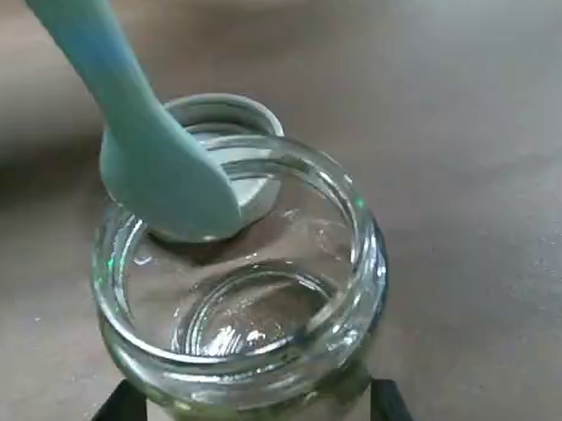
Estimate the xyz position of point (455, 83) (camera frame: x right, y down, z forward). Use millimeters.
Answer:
(96, -70, 258)

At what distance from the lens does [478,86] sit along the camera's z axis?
0.834ft

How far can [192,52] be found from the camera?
1.028ft

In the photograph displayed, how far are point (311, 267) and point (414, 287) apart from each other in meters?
0.042

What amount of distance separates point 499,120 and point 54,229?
9.03 inches

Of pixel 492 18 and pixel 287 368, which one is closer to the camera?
pixel 287 368

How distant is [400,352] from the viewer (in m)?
0.169

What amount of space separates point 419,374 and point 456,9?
243 millimetres

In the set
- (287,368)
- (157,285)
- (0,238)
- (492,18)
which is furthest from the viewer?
(492,18)

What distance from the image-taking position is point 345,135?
24.4 cm

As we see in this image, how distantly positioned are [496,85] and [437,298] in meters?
0.137

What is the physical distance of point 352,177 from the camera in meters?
0.225

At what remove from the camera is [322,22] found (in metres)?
0.315

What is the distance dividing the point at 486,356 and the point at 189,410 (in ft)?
0.360

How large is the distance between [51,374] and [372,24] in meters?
0.268

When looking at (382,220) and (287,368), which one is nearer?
(287,368)

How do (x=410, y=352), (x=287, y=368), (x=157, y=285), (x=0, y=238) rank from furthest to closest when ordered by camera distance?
(x=0, y=238), (x=157, y=285), (x=410, y=352), (x=287, y=368)

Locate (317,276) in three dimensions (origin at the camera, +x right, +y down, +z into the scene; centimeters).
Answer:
(1.5, 2.7, 19.0)

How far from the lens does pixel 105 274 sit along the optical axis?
129 mm

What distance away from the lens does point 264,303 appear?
18.6 cm

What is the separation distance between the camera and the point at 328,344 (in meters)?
0.111

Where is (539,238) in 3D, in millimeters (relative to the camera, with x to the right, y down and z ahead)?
(107, 12, 191)
